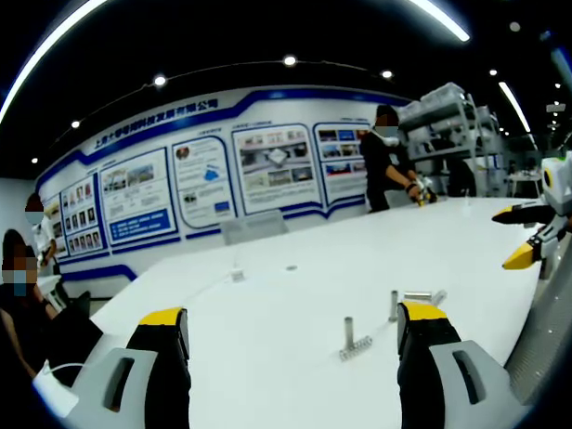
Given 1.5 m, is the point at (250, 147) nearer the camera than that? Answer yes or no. No
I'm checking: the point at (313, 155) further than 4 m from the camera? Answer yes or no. No
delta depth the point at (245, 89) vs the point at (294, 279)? Approx. 1.66 m
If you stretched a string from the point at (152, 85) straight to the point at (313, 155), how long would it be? Approx. 2.49 m
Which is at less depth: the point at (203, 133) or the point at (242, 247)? The point at (242, 247)
